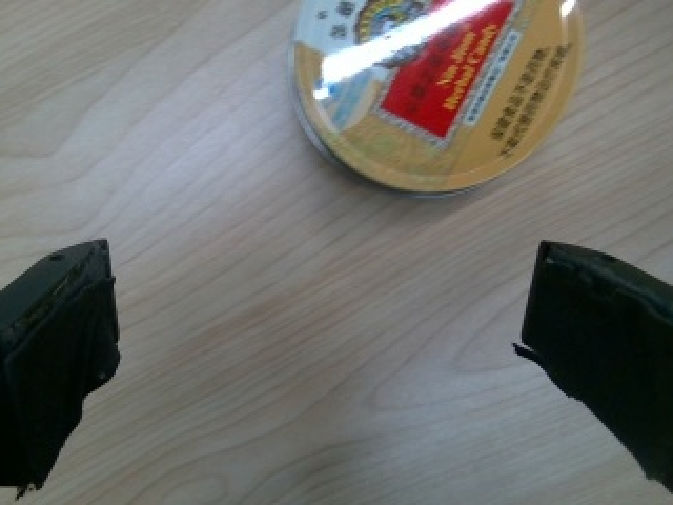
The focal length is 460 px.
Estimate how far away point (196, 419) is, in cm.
14.5
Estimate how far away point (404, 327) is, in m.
0.14
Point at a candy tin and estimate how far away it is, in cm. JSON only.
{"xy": [436, 78], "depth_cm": 10.9}
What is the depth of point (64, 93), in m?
0.14
